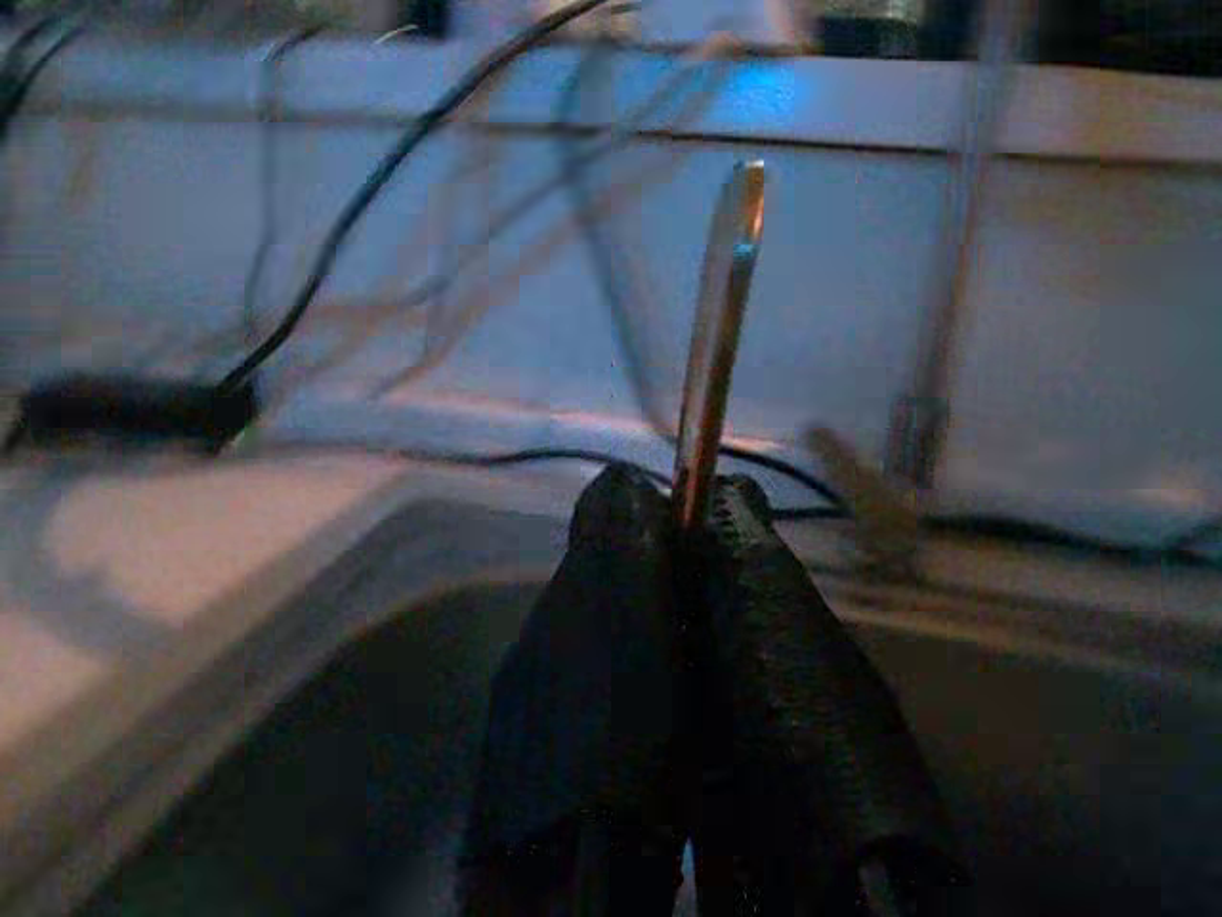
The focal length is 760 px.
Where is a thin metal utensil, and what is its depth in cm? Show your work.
Location: (728, 310)
Opposite edges: (677, 527), (749, 163)
Size in the image = sqrt((749 - 677)**2 + (527 - 163)**2) = 371 px
True size ~ 3.9 cm
Distance from the camera = focal length * true size / size in the image = 760 * 3.9 / 371 = 8.0 cm
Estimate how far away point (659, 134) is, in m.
0.379
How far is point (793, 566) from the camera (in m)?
0.076
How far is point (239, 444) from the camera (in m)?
0.472
